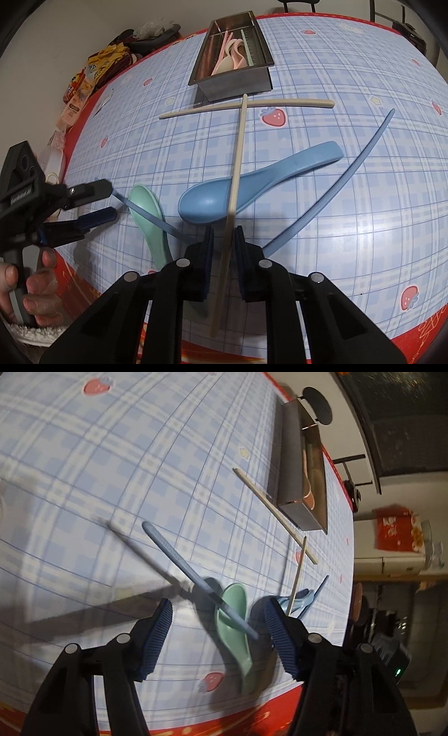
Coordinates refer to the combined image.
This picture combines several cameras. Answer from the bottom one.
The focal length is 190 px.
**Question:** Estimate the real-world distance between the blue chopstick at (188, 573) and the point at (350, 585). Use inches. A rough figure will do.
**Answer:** 27 inches.

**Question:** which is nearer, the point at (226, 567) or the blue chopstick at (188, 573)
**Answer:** The blue chopstick at (188, 573).

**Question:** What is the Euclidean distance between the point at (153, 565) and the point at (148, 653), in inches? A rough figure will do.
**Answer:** 3 inches.

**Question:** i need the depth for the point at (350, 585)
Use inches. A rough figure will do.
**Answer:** 22 inches.

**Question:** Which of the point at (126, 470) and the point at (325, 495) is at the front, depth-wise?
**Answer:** The point at (126, 470).

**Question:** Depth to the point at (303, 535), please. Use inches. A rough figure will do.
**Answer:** 11 inches.

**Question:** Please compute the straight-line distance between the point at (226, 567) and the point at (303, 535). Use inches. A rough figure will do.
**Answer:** 7 inches.

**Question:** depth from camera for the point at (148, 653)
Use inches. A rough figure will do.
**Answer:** 3 inches.

